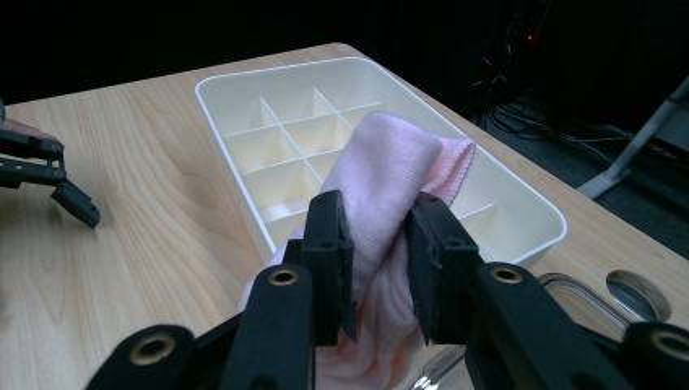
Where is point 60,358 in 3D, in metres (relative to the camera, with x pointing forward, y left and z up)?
(0.224, 0.181, -0.104)

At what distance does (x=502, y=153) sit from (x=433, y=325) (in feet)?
1.331

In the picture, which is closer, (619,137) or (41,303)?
(41,303)

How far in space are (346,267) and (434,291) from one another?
0.066 feet

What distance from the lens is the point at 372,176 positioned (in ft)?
0.318

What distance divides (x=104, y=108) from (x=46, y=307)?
270 mm

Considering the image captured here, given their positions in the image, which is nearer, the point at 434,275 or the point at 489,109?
the point at 434,275

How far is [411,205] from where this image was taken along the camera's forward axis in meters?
0.094

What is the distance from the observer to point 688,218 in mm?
1459

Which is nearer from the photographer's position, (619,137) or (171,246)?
(171,246)

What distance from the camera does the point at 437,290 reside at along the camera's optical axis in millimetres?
74

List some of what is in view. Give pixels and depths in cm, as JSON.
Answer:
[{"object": "tray", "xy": [234, 101], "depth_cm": 36.4}, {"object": "rolled pink cloth", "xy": [390, 174], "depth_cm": 9.3}]

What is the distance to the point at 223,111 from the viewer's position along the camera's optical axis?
36.3 cm

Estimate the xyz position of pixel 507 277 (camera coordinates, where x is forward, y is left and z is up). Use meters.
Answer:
(0.069, -0.032, -0.016)

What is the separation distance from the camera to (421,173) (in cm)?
9.3

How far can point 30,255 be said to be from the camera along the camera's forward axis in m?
0.274

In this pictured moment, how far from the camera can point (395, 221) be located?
0.303ft

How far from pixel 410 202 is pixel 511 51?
1907mm
